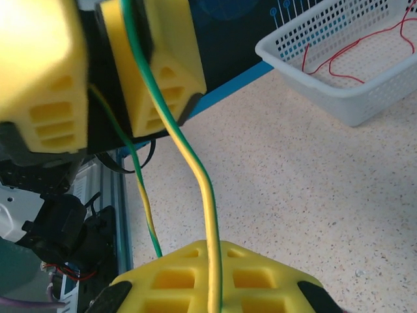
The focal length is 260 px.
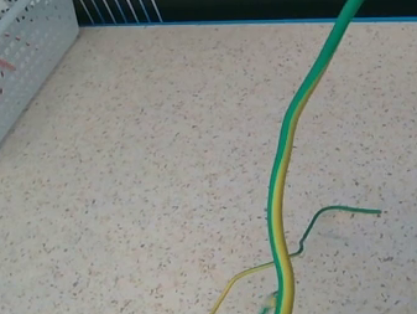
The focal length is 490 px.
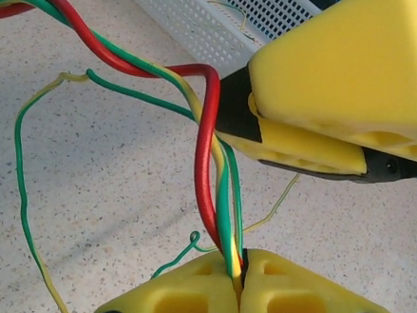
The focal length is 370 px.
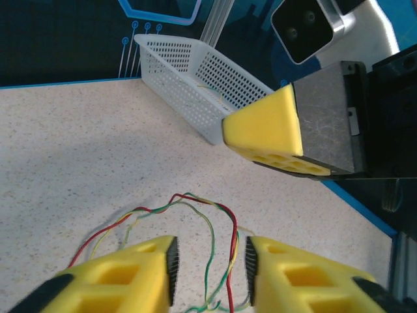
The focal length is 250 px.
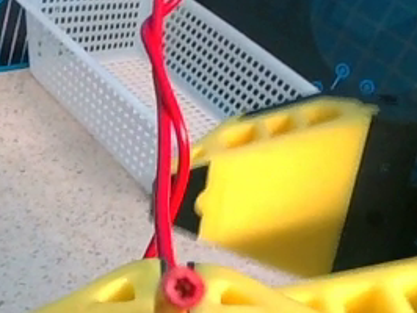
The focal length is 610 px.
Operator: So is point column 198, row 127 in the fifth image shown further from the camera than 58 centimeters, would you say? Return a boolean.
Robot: true
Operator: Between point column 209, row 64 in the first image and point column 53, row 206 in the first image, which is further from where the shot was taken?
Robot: point column 209, row 64 in the first image
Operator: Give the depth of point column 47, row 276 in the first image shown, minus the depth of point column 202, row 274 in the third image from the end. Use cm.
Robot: 39.9 centimeters
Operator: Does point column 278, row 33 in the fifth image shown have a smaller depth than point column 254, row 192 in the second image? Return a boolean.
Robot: false
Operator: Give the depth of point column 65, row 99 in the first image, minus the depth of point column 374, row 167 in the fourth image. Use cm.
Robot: -7.0 centimeters
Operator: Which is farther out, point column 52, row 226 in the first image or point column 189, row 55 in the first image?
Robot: point column 52, row 226 in the first image
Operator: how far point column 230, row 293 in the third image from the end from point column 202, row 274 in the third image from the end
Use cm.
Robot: 1.1 centimeters
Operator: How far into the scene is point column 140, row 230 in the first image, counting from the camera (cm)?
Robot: 45.7 centimeters
